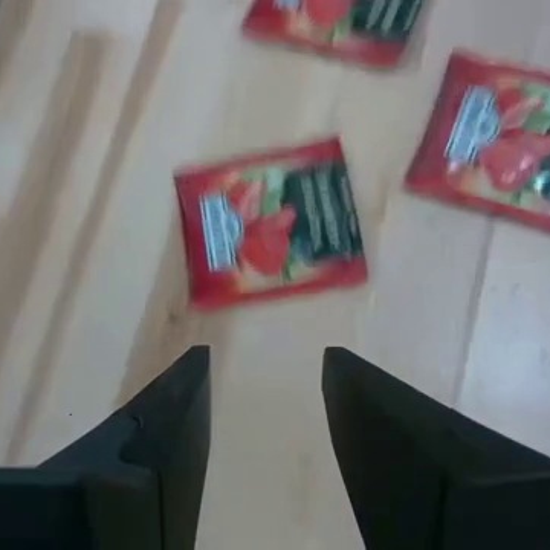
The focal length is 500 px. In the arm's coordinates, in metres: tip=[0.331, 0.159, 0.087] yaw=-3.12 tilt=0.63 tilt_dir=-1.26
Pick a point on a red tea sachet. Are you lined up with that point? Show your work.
Red tea sachet: pixel (356, 31)
Where the gripper would land if it went straight down: (294, 378)
Offset right in the image ~ 0.034 m
Offset up in the image ~ 0.154 m
Image right, in the arm's axes = (cos(yaw), sin(yaw)) = (cos(-3.12), sin(-3.12)) = (-1.000, -0.022)
Image up, in the arm's axes = (-sin(yaw), cos(yaw)) = (0.022, -1.000)
Move = offset right * image right + offset up * image up = 0.034 * (-1.000, -0.022) + 0.154 * (0.022, -1.000) = (-0.031, -0.155) m
New position = tip + move = (0.331, 0.159) + (-0.031, -0.155) = (0.300, 0.004) m
Length of the move = sqrt((-0.031)**2 + (-0.155)**2) = 0.158 m
Lined up (within 0.02 m)? 0.158 >= 0.02, so no
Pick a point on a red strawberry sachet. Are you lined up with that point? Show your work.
Red strawberry sachet: pixel (271, 228)
Where the gripper would land if it went straight down: (294, 378)
Offset right in the image ~ -0.008 m
Offset up in the image ~ 0.063 m
Image right, in the arm's axes = (cos(yaw), sin(yaw)) = (cos(-3.12), sin(-3.12)) = (-1.000, -0.022)
Image up, in the arm's axes = (-sin(yaw), cos(yaw)) = (0.022, -1.000)
Move = offset right * image right + offset up * image up = -0.008 * (-1.000, -0.022) + 0.063 * (0.022, -1.000) = (0.009, -0.063) m
New position = tip + move = (0.331, 0.159) + (0.009, -0.063) = (0.340, 0.096) m
Length of the move = sqrt(0.009**2 + (-0.063)**2) = 0.064 m
Lined up (within 0.02 m)? 0.064 >= 0.02, so no
